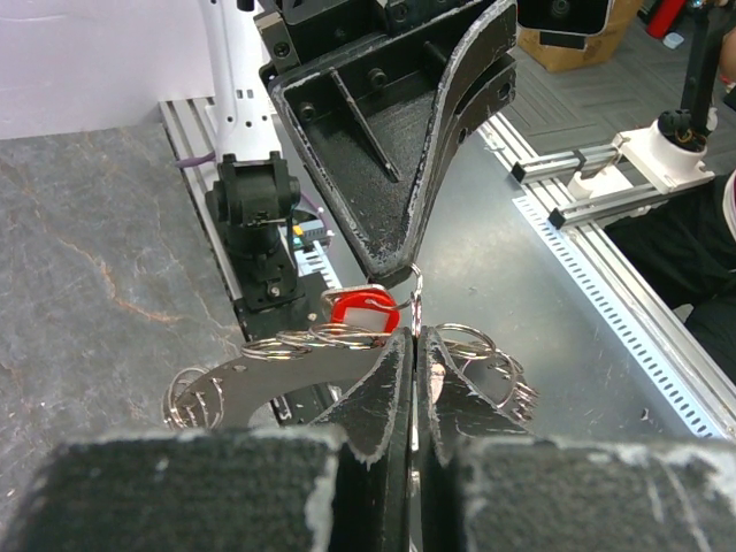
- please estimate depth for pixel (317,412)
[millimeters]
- ~543 millimeters.
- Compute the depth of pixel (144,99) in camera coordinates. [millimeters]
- ~779 millimeters.
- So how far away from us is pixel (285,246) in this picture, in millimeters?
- ~671 millimeters.
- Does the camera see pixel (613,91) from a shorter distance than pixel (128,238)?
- No.
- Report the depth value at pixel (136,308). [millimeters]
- ~583 millimeters.
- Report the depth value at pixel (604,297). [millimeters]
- ~710 millimeters.
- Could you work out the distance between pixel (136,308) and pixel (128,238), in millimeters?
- ~105 millimeters.
